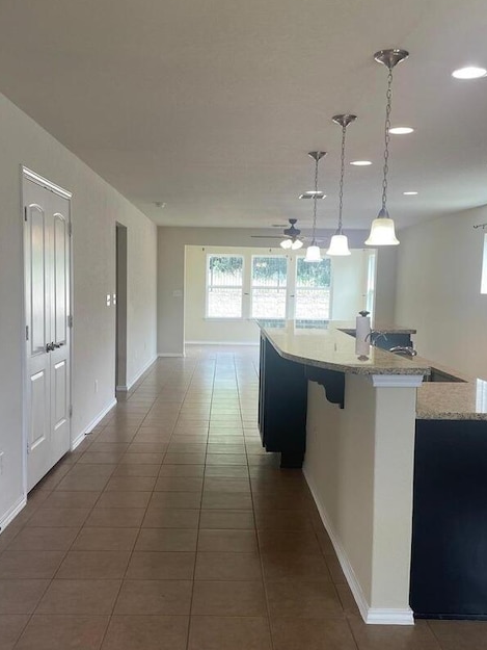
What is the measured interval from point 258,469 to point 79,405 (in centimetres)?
166

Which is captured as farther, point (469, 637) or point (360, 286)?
point (360, 286)

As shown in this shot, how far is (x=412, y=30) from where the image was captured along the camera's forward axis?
2409 mm

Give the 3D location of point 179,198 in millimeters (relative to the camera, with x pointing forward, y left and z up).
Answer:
(7012, 751, 1465)

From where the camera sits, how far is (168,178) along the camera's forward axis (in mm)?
5738

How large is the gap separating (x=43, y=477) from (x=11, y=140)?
2.19m

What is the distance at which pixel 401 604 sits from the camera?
2402 mm

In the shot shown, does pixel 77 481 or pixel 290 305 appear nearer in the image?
pixel 77 481

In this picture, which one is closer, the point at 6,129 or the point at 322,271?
the point at 6,129

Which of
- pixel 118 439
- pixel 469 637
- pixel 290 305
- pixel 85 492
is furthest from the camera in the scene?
pixel 290 305

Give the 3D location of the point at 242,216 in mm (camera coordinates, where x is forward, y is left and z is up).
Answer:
(8814, 19, 1566)

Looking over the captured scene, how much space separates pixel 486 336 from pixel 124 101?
5.39m

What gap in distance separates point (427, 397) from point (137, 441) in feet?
10.2

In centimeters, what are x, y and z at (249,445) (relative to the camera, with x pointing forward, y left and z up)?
(513, -5, -104)

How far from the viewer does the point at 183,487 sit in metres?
4.00

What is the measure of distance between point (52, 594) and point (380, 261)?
30.3ft

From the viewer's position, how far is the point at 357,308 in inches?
516

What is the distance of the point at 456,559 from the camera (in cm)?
243

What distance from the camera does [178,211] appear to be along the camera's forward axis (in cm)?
833

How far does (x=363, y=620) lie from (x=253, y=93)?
2.57 m

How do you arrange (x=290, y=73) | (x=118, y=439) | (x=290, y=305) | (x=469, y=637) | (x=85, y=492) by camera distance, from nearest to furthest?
1. (x=469, y=637)
2. (x=290, y=73)
3. (x=85, y=492)
4. (x=118, y=439)
5. (x=290, y=305)

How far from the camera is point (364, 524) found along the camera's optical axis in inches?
99.1

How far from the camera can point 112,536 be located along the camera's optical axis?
318cm
